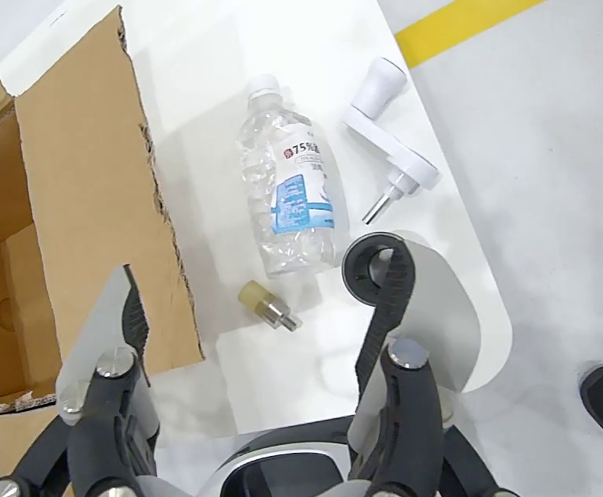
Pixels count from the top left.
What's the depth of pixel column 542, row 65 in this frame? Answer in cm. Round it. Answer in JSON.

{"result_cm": 84}

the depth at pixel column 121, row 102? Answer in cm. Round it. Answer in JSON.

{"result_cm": 22}

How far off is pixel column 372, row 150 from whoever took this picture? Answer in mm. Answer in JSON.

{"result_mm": 340}

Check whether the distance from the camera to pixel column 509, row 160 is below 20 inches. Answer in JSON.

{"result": false}

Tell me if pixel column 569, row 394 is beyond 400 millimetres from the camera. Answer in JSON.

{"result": true}

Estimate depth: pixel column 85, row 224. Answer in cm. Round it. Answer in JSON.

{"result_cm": 24}

